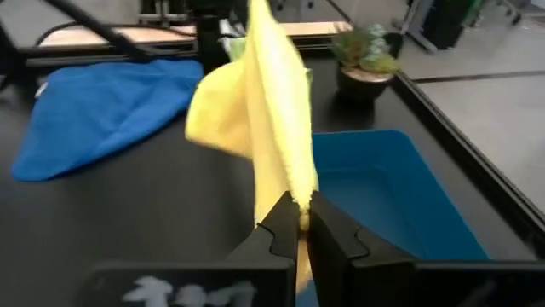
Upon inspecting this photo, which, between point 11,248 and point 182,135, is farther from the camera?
point 182,135

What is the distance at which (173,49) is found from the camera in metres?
0.56

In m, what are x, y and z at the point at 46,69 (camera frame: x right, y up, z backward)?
(-0.415, 0.156, -0.497)

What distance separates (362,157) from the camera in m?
0.38

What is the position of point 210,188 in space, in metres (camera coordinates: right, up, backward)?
(-0.082, -0.042, -0.358)

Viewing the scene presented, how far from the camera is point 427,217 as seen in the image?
1.046 feet

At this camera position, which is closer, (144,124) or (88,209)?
(88,209)

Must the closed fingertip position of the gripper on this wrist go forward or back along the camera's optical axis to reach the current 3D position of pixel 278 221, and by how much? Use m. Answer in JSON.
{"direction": "back", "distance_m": 0.031}

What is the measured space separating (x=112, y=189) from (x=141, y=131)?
0.316 ft

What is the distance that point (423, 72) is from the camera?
2.15 metres

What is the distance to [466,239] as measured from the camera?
10.66 inches

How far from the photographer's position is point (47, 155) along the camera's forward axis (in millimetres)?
364

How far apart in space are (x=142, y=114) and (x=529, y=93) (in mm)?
2706

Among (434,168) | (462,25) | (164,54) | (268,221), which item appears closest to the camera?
(268,221)

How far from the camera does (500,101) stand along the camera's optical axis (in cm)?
196.0

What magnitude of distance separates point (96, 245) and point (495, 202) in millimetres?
500

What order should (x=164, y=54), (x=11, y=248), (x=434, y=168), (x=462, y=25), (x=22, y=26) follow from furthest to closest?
(x=462, y=25)
(x=22, y=26)
(x=164, y=54)
(x=434, y=168)
(x=11, y=248)

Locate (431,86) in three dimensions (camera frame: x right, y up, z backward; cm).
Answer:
(115.8, 50.6, -202.7)

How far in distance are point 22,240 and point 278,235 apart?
36.1 cm

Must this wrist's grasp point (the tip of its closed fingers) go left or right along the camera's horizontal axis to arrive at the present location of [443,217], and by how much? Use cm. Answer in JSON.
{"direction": "right", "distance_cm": 17.3}

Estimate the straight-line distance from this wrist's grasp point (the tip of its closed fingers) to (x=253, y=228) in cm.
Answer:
23.0

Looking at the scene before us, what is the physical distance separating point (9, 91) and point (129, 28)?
0.26m

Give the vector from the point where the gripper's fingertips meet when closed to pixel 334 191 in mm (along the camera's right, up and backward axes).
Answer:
(69, -29, -258)

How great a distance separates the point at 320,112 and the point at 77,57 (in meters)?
0.47

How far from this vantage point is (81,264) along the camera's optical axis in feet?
0.93

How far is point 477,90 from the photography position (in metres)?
2.04

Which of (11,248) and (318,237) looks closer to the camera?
(318,237)
